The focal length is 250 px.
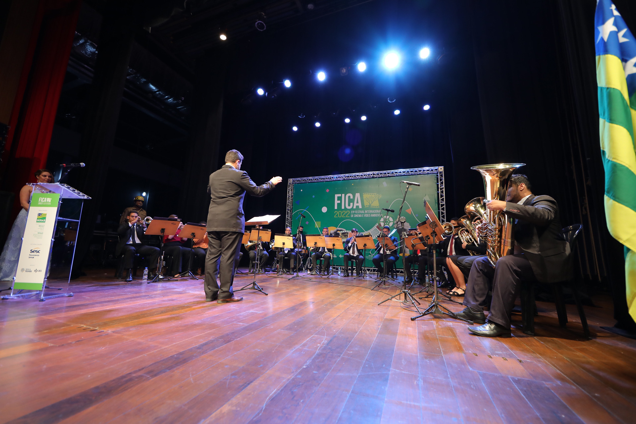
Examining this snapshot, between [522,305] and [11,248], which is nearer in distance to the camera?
[522,305]

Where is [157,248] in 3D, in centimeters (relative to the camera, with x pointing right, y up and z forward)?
(-335, -76, 524)

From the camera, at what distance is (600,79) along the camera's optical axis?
4.96ft

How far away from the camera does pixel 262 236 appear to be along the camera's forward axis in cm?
645

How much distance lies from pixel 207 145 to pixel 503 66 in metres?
7.29

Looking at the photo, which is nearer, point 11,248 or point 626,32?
point 626,32

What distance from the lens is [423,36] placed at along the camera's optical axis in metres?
5.60

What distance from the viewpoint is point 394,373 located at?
135 centimetres

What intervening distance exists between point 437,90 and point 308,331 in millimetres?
7861

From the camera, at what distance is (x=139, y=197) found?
6.02 metres

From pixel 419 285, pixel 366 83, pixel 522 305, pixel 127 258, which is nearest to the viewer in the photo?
pixel 522 305

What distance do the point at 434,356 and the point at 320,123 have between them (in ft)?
31.5

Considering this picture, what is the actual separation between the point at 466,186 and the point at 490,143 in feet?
6.54

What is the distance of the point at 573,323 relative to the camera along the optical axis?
2.64m

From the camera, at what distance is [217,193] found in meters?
3.16

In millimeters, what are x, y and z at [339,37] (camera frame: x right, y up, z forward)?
(521, 4179, 6027)

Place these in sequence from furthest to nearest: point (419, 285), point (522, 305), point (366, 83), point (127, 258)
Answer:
point (366, 83), point (419, 285), point (127, 258), point (522, 305)

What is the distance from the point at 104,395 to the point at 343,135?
10.0 metres

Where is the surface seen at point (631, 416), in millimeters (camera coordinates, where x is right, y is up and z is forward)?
(1290, -842, 1032)

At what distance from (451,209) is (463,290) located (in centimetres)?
447

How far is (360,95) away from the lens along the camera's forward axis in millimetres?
7965

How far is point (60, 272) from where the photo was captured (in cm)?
396
